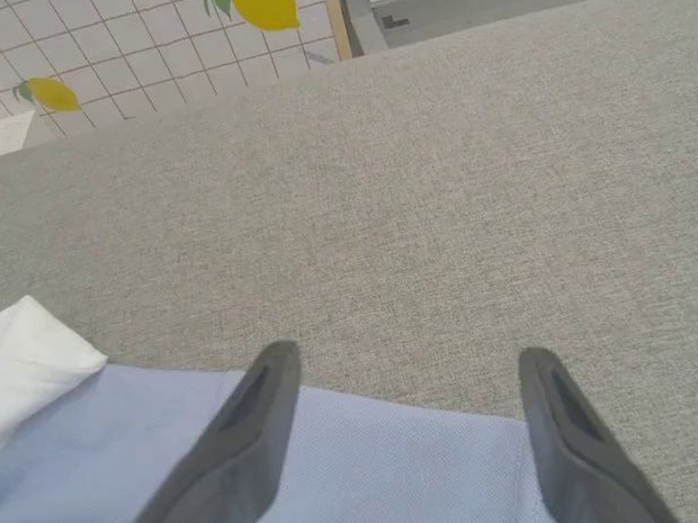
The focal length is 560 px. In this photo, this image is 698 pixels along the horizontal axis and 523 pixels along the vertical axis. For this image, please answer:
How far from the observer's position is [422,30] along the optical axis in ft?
3.053

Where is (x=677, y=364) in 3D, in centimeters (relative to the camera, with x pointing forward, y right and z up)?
(18.0, 11.3, -3.6)

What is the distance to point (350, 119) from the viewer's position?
30.7cm

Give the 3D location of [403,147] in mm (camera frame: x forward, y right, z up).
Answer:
(280, 28, 56)

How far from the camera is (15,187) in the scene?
1.093 feet

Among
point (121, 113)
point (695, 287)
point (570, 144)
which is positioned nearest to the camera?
point (695, 287)

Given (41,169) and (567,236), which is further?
(41,169)

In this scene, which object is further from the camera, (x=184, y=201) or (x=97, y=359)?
(x=184, y=201)

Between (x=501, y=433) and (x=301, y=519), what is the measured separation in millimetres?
71

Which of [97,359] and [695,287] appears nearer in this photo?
[695,287]

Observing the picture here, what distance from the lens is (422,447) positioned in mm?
177

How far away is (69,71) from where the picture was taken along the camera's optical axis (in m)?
0.763

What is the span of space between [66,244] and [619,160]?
0.267 m

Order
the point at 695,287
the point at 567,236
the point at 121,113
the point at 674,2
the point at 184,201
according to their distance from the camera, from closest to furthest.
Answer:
the point at 695,287, the point at 567,236, the point at 184,201, the point at 674,2, the point at 121,113

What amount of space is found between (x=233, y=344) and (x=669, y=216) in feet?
0.606

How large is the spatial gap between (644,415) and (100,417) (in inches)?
7.65

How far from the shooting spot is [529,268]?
0.216 meters

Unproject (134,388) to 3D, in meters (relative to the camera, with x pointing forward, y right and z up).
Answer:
(0.216, -0.082, -0.050)

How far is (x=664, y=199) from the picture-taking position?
0.742ft

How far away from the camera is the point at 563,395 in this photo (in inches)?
3.54

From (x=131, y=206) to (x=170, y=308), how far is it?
0.081 m

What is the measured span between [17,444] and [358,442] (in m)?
0.129

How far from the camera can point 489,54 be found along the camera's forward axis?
1.061ft
